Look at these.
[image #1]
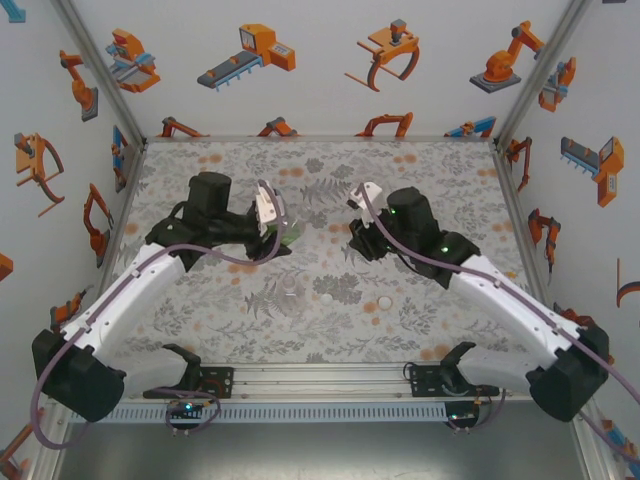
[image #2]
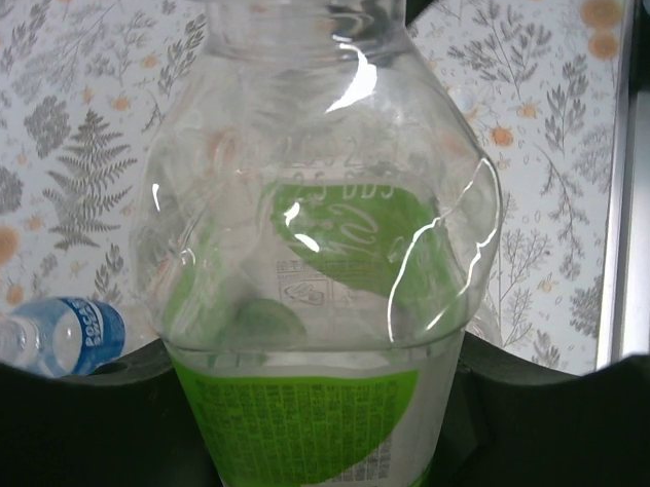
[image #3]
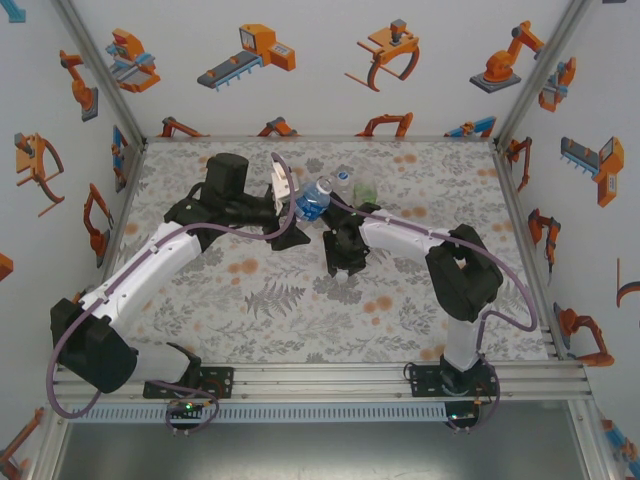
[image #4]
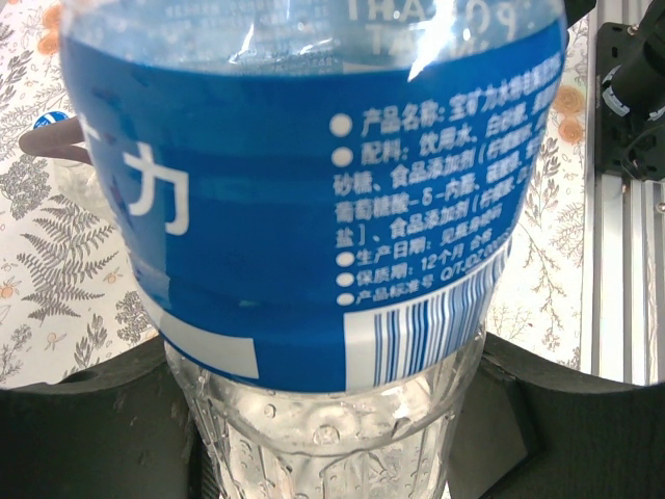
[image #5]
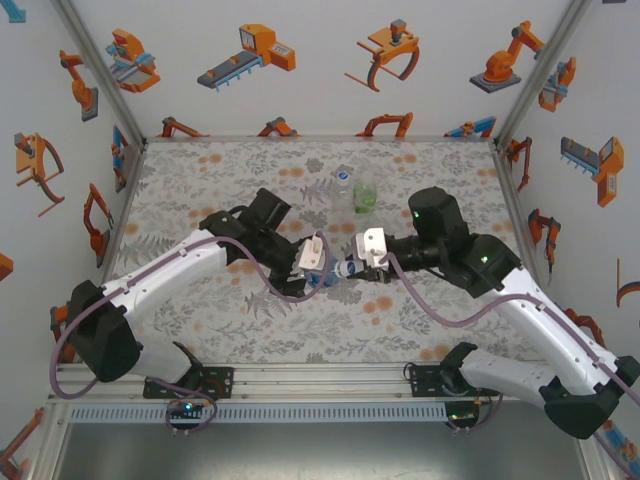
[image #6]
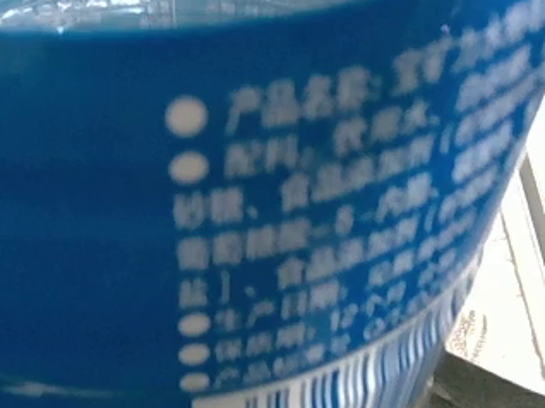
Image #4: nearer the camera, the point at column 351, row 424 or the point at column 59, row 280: the point at column 351, row 424
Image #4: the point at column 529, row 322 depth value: 0.38 m
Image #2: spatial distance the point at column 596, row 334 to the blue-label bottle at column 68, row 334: 0.40 m
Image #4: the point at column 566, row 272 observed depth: 0.40 m
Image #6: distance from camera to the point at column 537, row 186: 0.31 m
